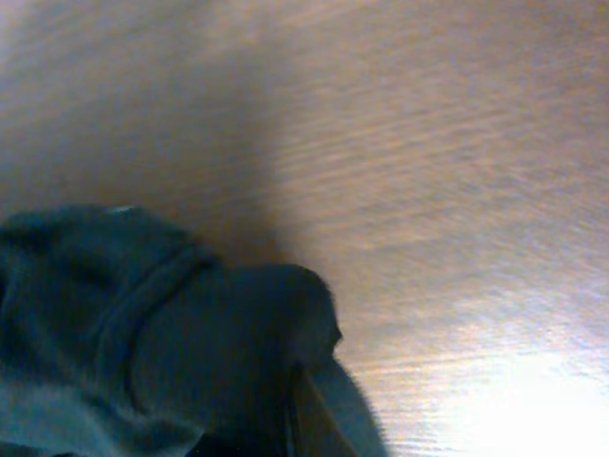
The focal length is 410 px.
**So how far away from us is pixel (387, 315) in this picture (millimeters)?**
around 229 mm

**How far into the scene is pixel (327, 83), counting from the camera (millimeters)?**
around 245 mm

**At what distance from the camera does pixel (605, 281) appear (millimeters)?**
around 209 mm

**Is pixel (298, 392) at less than 60 mm from the camera? (yes/no)**
no

**In this picture, how far from the camera is pixel (543, 399) (millimeters)?**
around 211 mm

**What distance separates pixel (333, 189) from the camera (millimeters)?**
around 240 mm

